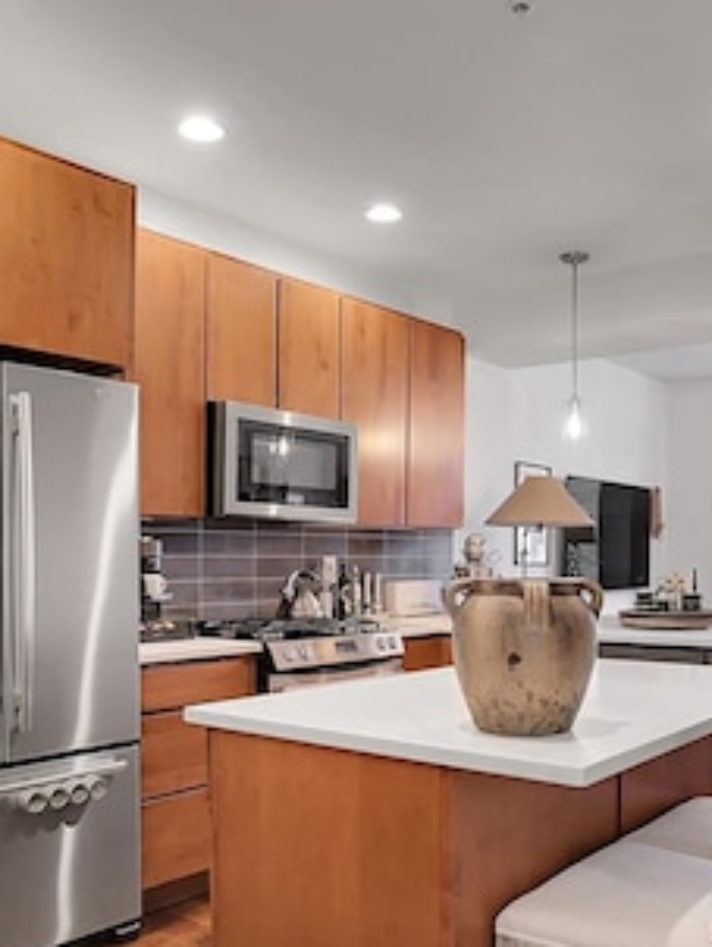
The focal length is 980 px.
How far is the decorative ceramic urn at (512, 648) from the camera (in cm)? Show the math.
Edges: (521, 577), (521, 737)
Real size ≈ 27.9 cm
Size in pixels = 737 − 577 = 160 px
Distance = focal length × real size / size in pixels = 980 × 27.9 / 160 = 170.9 cm
